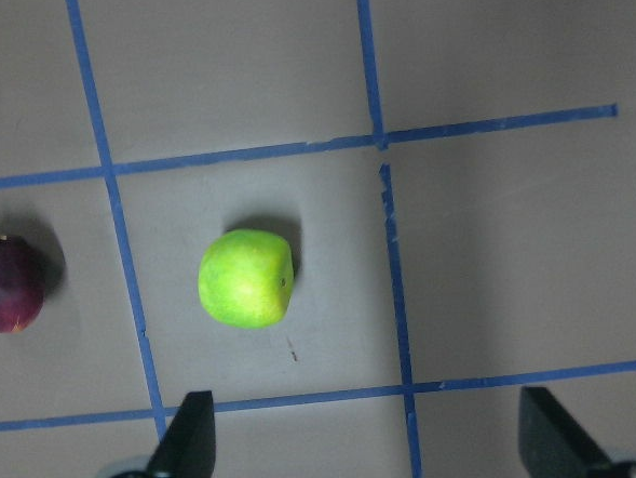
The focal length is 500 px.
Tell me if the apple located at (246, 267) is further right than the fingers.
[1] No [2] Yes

[1]

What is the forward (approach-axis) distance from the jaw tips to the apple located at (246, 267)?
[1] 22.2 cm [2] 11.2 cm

[1]

